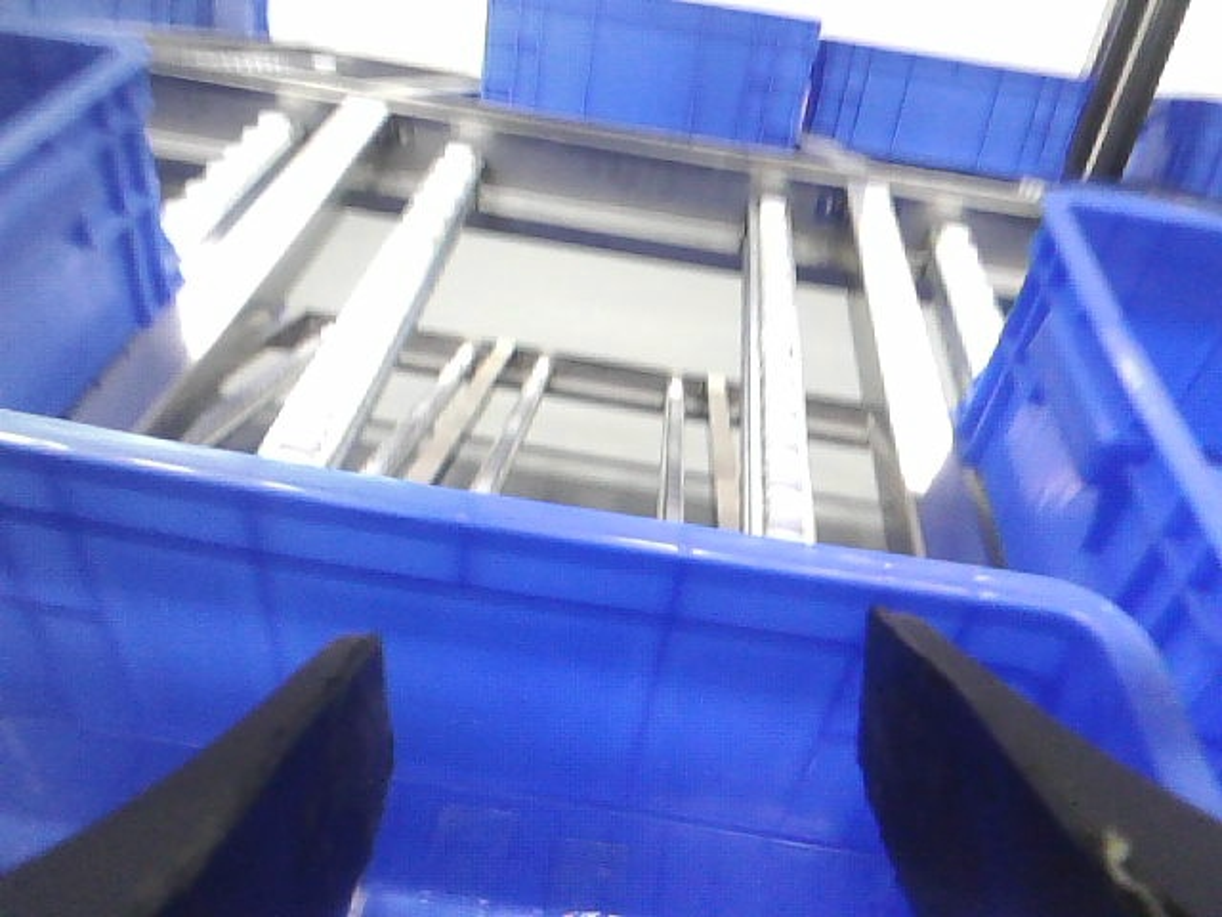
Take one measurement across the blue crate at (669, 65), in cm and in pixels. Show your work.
Actual size ≈ 41.1 cm
Edge pixels: (488, 40), (805, 85)
Size in pixels = √((805 - 488)² + (85 - 40)²) = 320 px
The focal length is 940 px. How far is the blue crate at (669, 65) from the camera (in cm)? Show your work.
Distance = focal length × actual size / size in pixels = 940 × 41.1 / 320 = 120.7 cm
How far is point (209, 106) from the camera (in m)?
0.91
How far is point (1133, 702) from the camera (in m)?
0.27
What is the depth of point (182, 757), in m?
0.39
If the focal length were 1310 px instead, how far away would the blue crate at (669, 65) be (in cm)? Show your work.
Distance = focal length × actual size / size in pixels = 1310 × 41.1 / 320 = 168.3 cm
